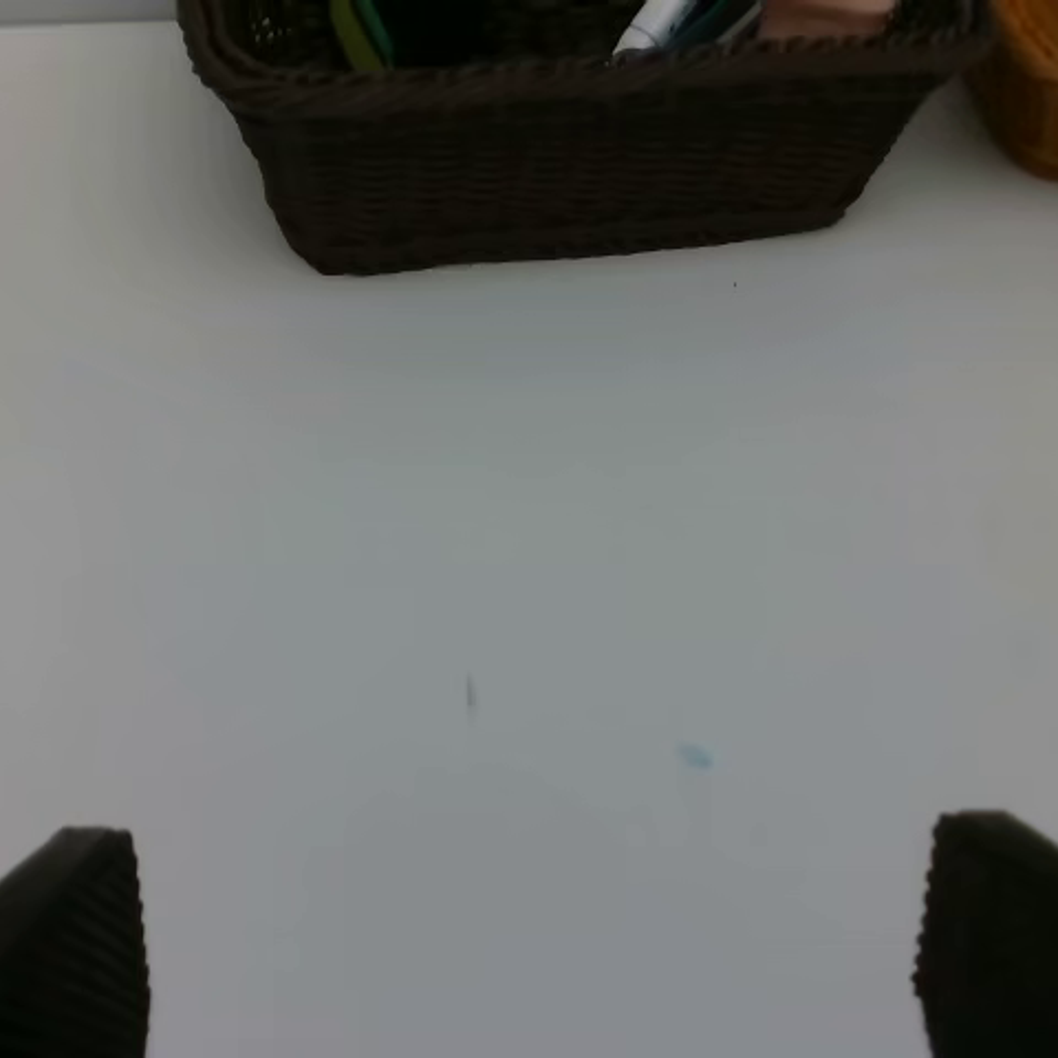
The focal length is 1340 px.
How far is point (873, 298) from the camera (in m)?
0.562
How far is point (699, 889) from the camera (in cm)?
39.0
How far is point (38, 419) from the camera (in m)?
0.487
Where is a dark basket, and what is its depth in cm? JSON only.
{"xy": [574, 155], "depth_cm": 50.2}
